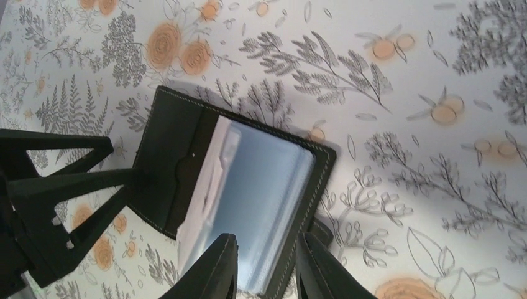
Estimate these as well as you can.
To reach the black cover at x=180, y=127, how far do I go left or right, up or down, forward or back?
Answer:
Head 2.7 inches to the left, 0.1 inches up and 4.5 inches forward.
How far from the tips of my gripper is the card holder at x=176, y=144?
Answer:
5.1 inches, roughly.
